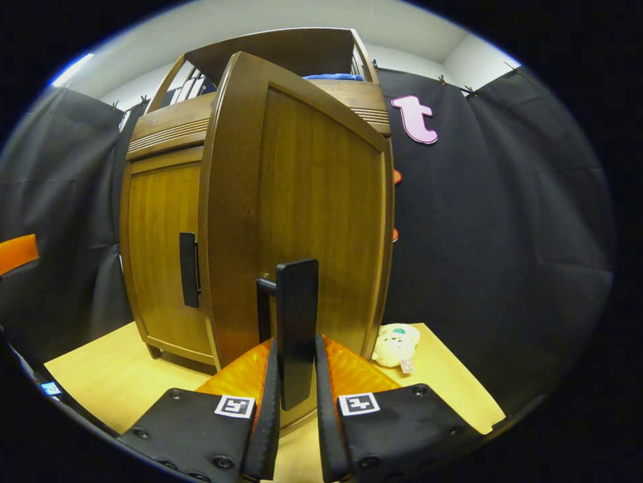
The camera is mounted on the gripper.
* **camera proximity point (169, 259) vs point (243, 149):** point (243, 149)
* **point (148, 320) vs point (460, 198) closest:** point (148, 320)
* **nearest to cam (point (124, 250)|point (393, 351)):** point (124, 250)
* **point (400, 262) camera depth (centimeters):** 79.4
* **point (393, 351) / point (243, 149) distance (centimeters):** 55.7
